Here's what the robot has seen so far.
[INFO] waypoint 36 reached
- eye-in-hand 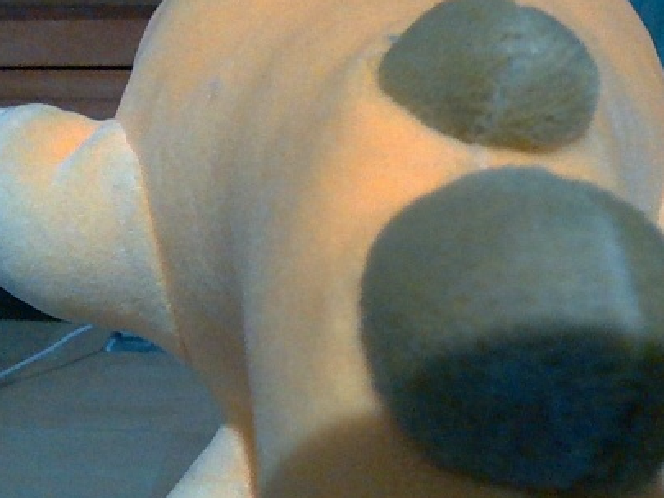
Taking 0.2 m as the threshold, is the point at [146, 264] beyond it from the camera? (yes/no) no
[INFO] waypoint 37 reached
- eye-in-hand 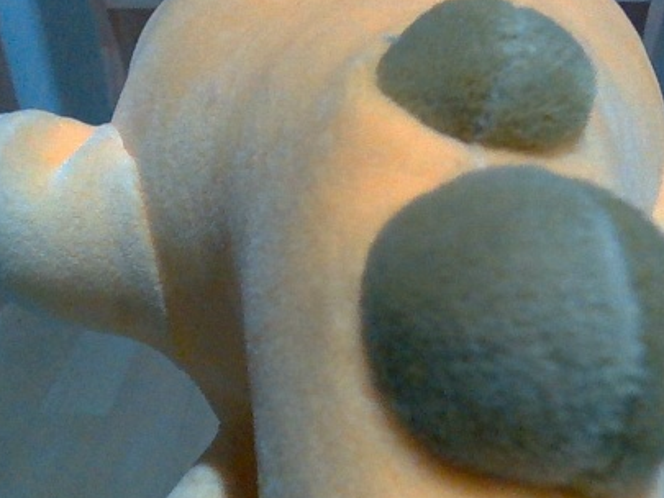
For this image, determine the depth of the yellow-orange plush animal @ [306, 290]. approx. 0.059 m
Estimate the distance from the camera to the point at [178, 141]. approx. 0.107 m
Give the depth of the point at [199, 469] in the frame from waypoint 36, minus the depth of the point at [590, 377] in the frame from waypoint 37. 0.080 m
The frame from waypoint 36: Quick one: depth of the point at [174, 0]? approx. 0.123 m
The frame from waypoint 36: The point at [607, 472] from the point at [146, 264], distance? approx. 0.082 m
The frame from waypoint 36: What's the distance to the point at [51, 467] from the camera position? approx. 0.773 m
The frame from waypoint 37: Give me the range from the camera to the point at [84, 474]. approx. 0.755 m
